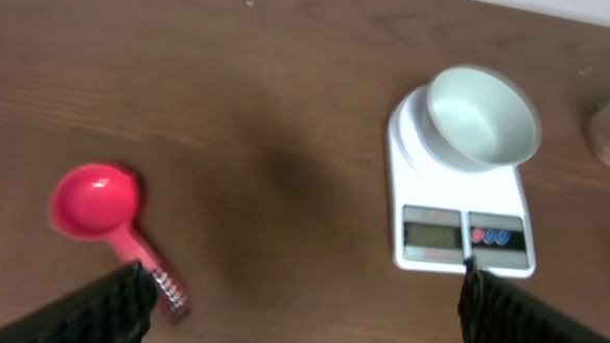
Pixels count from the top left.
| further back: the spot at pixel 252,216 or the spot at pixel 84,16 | spot at pixel 84,16 |
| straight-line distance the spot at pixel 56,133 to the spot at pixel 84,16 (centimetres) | 16.8 |
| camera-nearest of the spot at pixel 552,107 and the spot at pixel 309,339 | spot at pixel 309,339 |
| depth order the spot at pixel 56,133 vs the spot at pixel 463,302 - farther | spot at pixel 56,133 |
